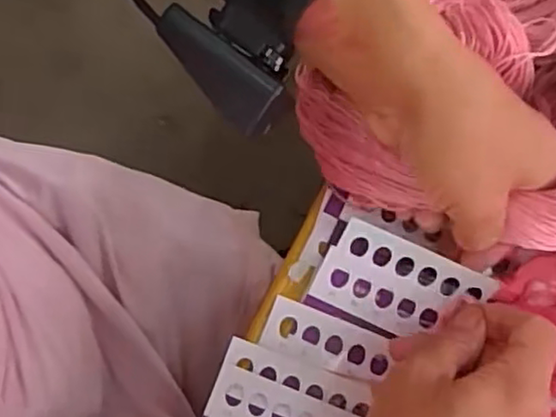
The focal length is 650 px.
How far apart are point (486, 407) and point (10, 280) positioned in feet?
0.865

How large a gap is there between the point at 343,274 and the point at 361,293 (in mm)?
15

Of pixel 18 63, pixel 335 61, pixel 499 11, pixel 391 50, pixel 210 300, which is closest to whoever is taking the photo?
pixel 391 50

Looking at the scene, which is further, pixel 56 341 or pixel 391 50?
pixel 56 341

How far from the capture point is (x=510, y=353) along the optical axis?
0.301 m

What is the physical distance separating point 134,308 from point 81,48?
0.751 m

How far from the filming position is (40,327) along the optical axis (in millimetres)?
377

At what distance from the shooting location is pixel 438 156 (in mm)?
273

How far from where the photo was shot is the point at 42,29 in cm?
107.6

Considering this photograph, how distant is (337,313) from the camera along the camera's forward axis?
0.364 metres

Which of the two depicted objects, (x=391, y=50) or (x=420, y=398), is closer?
(x=391, y=50)

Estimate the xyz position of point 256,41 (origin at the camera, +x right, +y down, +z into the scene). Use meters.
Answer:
(-0.010, -0.074, 0.290)

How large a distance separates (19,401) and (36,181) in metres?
0.153

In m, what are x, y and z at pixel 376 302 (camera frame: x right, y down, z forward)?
(0.054, 0.052, 0.364)

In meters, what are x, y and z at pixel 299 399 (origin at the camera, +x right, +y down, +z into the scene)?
(0.011, 0.103, 0.354)

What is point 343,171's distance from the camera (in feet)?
1.110

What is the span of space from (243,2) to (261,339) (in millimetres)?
178

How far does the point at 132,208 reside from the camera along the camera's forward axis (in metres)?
0.465

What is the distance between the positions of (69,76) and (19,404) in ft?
2.689

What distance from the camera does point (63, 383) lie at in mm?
383

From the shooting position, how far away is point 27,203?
437mm

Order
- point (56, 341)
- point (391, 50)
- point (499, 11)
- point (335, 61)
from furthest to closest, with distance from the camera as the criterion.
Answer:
1. point (56, 341)
2. point (499, 11)
3. point (335, 61)
4. point (391, 50)
